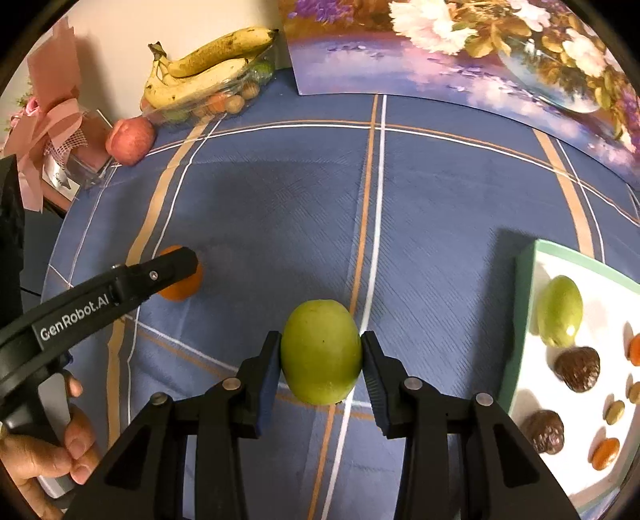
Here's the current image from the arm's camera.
depth at the spot at pixel (180, 347) ... 16.8 cm
the green fruit located at (320, 352) or the orange located at (184, 288) farther away ... the orange
lens-to-spot at pixel (396, 431) distance ... 6.5 cm
farther object (the spot at pixel (424, 339) | the spot at pixel (277, 138)) ... the spot at pixel (277, 138)
the orange located at (184, 288) / the green fruit located at (320, 352) distance ... 10.5 cm
the spot at pixel (234, 418) compared to the spot at pixel (425, 276), nearer ... the spot at pixel (234, 418)
the spot at pixel (180, 347) to the spot at pixel (277, 138) dist ... 20.7 cm
